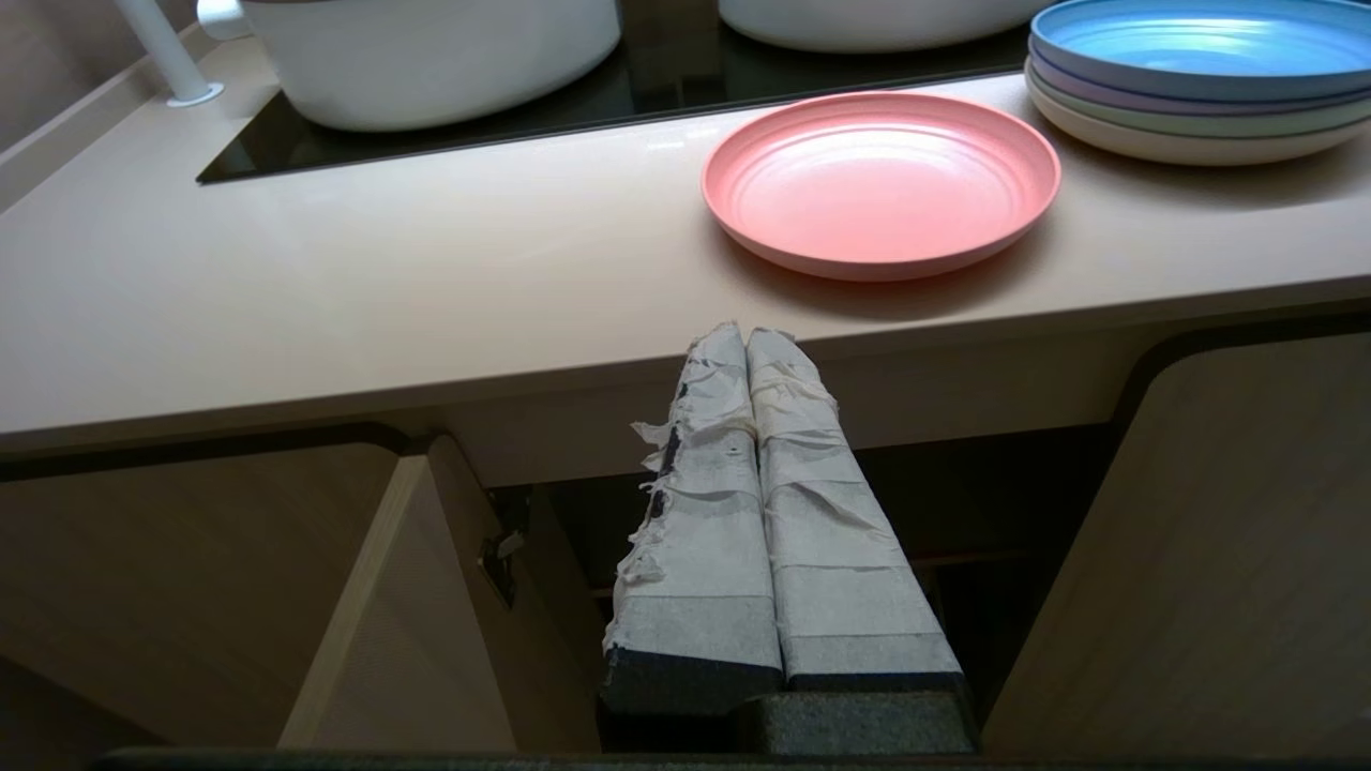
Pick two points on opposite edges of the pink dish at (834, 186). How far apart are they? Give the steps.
Real size: about 19.9 cm
Edges: (702, 186), (1059, 186)
Size in the image = 1059 - 702 = 357 px
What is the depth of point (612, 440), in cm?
39.9
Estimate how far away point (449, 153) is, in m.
0.557
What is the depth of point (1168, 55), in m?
0.477
